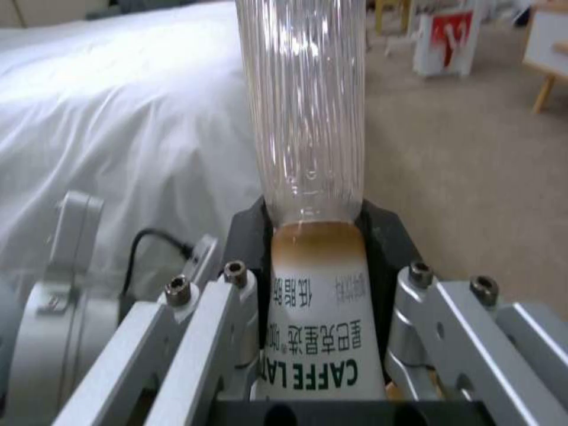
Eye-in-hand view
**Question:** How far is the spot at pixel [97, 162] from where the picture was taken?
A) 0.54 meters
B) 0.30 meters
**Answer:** B

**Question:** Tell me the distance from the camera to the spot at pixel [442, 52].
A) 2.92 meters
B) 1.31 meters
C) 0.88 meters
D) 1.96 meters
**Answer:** D

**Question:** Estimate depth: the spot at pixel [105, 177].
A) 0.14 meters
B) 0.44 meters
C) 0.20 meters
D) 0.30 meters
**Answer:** D

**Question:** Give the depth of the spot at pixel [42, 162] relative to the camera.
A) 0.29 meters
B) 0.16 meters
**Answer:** A

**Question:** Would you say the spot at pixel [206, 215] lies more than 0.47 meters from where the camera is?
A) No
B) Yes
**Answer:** A

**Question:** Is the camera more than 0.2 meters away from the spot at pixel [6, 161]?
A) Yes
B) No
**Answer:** A

